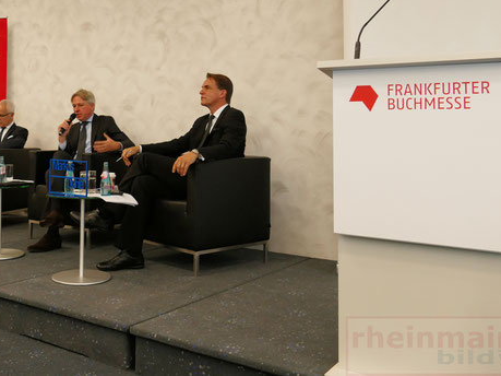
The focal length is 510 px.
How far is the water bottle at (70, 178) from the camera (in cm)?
277.9
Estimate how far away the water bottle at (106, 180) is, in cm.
277.5
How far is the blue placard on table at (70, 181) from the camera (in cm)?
278.3
